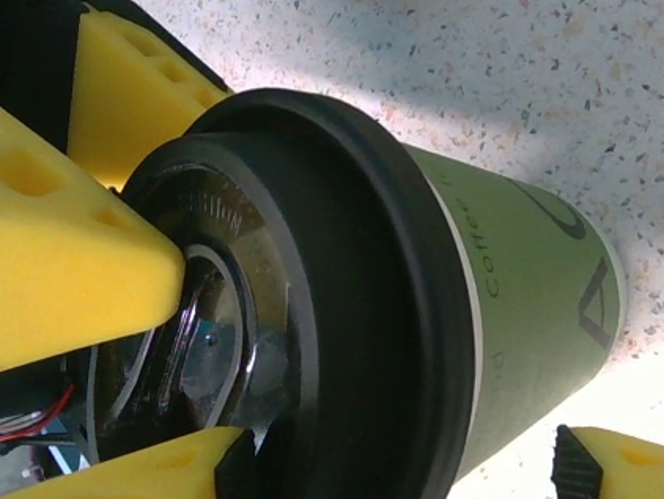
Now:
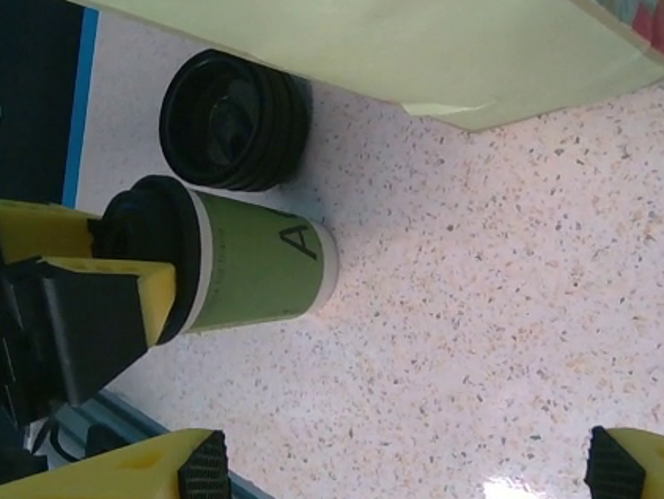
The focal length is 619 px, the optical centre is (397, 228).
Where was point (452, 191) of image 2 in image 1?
out of view
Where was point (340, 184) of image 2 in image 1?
out of view
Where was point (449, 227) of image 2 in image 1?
out of view
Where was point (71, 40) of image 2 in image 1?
out of view
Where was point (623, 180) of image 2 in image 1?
out of view
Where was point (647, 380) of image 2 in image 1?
out of view
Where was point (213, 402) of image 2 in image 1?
hidden
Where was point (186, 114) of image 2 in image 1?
out of view
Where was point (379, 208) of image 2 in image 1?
[536, 53]
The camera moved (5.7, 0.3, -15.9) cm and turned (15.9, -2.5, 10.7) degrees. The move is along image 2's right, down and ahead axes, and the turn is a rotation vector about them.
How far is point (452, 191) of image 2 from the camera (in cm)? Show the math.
Same point in image 1: out of view, so can't triangulate
Estimated depth ≈ 32.5 cm
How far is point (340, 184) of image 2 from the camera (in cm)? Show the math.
Same point in image 1: out of view, so can't triangulate
Estimated depth ≈ 38.7 cm
